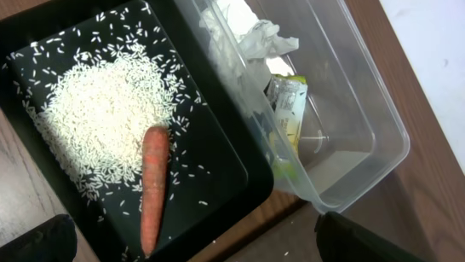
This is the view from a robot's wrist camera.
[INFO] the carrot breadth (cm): 2.1
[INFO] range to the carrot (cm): 27.3
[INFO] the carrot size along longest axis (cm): 12.6
